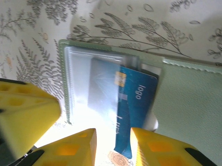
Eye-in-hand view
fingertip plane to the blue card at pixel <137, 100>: 1.7 centimeters
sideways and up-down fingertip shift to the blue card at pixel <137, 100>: 1.8 centimeters to the right, 1.6 centimeters up
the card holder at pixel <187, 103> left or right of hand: Right
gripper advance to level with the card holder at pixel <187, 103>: 0.9 centimeters
